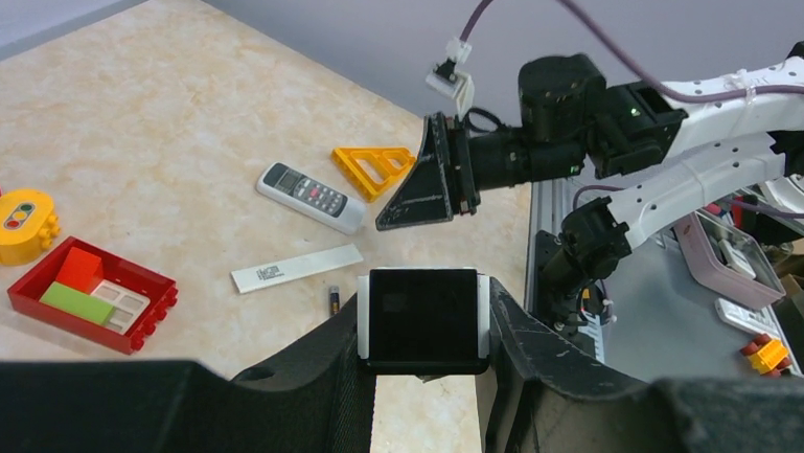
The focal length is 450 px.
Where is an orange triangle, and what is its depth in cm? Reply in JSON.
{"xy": [390, 161], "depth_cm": 69.0}
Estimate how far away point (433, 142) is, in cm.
42.2
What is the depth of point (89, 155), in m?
0.488
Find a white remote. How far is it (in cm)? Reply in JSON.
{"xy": [291, 187], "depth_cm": 56.3}
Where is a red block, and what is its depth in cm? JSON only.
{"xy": [78, 275], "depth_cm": 38.6}
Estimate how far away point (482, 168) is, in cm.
44.1
